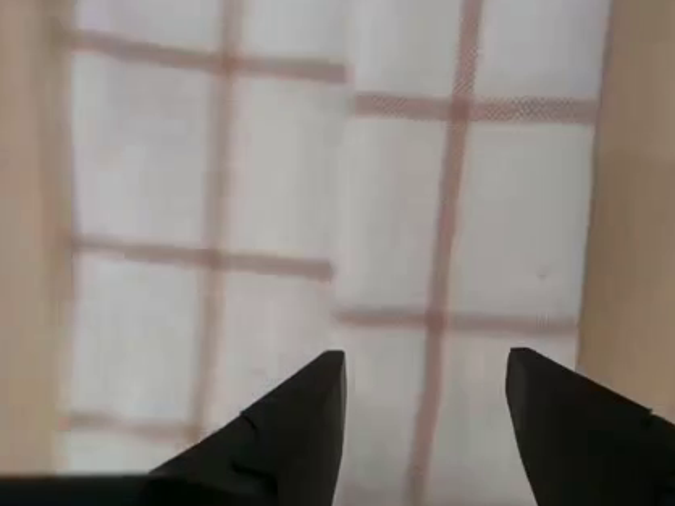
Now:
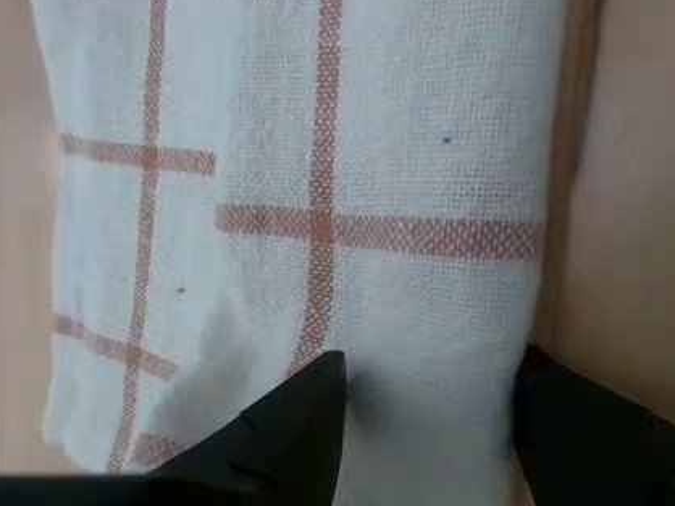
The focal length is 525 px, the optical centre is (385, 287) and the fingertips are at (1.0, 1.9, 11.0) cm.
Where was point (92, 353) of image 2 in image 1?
[126, 441]
